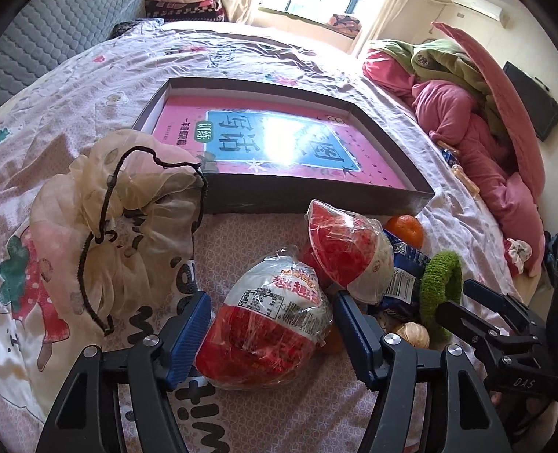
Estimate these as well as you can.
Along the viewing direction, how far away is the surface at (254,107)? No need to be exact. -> Roughly 28 cm.
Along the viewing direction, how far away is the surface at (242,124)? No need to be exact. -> Roughly 24 cm.
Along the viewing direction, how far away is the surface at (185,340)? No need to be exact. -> Roughly 7 cm.
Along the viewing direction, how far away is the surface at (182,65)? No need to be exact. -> Roughly 33 cm.
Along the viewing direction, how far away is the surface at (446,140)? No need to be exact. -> Roughly 51 cm.
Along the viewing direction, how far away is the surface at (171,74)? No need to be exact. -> Roughly 30 cm.
